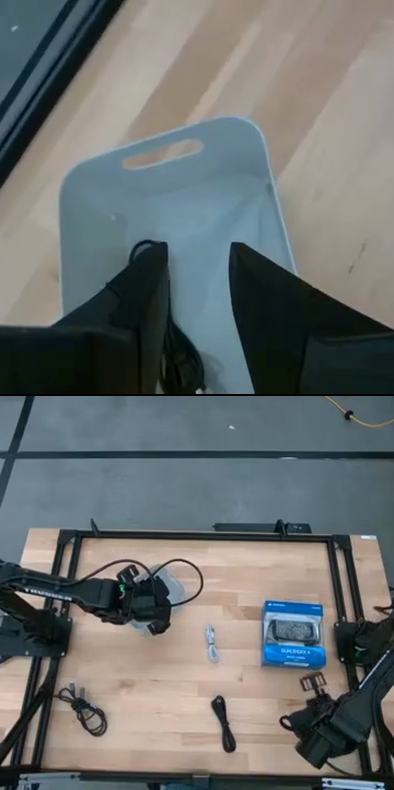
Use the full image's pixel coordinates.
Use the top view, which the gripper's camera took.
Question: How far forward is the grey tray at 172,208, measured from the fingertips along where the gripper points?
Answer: The axial distance from the jaws to the grey tray at 172,208 is 18.0 cm.

